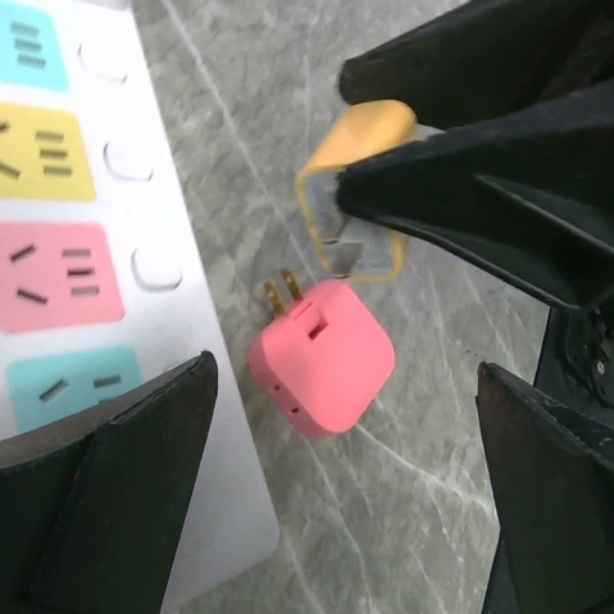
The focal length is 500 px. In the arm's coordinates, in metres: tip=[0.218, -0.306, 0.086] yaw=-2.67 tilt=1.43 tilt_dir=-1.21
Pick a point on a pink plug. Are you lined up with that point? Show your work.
Pink plug: pixel (322, 359)
Going straight down, the gripper lands at: (232, 426)
Offset right in the image: about 0.030 m
Offset up in the image: about 0.033 m
Image right, in the arm's axes = (cos(yaw), sin(yaw)) = (cos(-2.67), sin(-2.67)) = (-0.891, -0.454)
Image up, in the arm's axes = (-sin(yaw), cos(yaw)) = (0.454, -0.891)
Move = offset right * image right + offset up * image up = 0.030 * (-0.891, -0.454) + 0.033 * (0.454, -0.891) = (-0.012, -0.043) m
Target = tip + move = (0.218, -0.306) + (-0.012, -0.043) = (0.206, -0.349) m
Length of the move = sqrt((-0.012)^2 + (-0.043)^2) = 0.045 m
Lined up (within 0.02 m)? 0.045 >= 0.02, so no
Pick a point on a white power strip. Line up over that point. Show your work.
White power strip: pixel (82, 298)
Going straight down, the gripper lands at: (232, 426)
Offset right in the image: about -0.068 m
Offset up in the image: about 0.019 m
Image right, in the arm's axes = (cos(yaw), sin(yaw)) = (cos(-2.67), sin(-2.67)) = (-0.891, -0.454)
Image up, in the arm's axes = (-sin(yaw), cos(yaw)) = (0.454, -0.891)
Move = offset right * image right + offset up * image up = -0.068 * (-0.891, -0.454) + 0.019 * (0.454, -0.891) = (0.069, 0.014) m
Target = tip + move = (0.218, -0.306) + (0.069, 0.014) = (0.287, -0.292) m
Length of the move = sqrt(0.069^2 + 0.014^2) = 0.070 m
Lined up before the move (within 0.02 m)? 0.070 >= 0.02, so no
